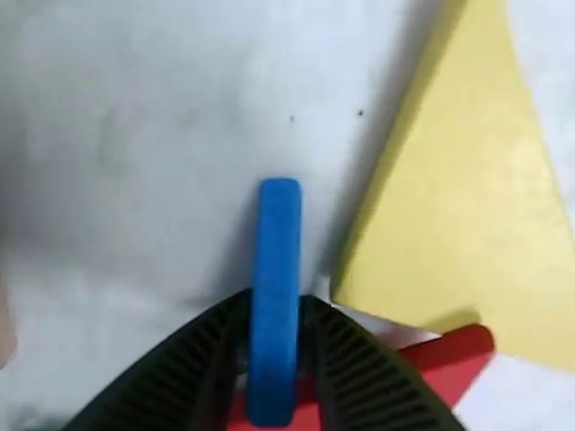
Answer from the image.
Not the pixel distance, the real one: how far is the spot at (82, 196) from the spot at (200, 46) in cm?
4.2 cm

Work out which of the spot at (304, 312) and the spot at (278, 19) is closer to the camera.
the spot at (278, 19)

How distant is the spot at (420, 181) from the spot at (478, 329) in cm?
3.7 cm

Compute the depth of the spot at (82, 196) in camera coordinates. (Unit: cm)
11.3 cm

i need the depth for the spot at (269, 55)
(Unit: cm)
9.9 cm

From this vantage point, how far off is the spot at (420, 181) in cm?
10.3 cm

